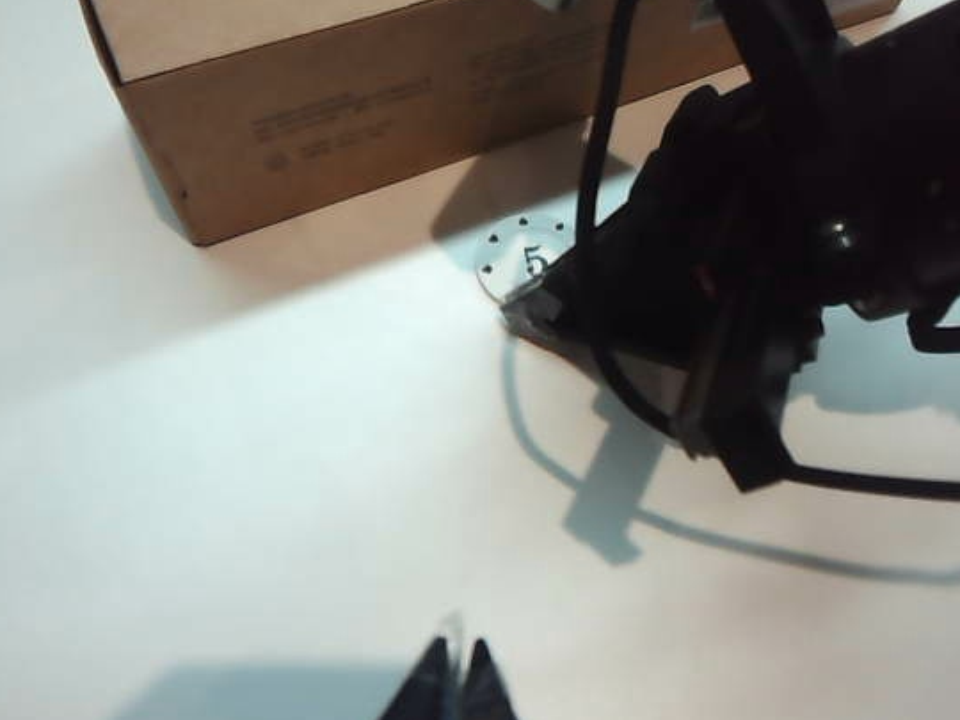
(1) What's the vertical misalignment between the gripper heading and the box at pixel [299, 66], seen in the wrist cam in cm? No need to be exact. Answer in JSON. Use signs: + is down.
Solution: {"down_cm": -4}
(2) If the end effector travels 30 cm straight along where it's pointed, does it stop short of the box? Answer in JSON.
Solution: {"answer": false}
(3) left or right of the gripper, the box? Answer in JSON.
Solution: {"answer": "left"}
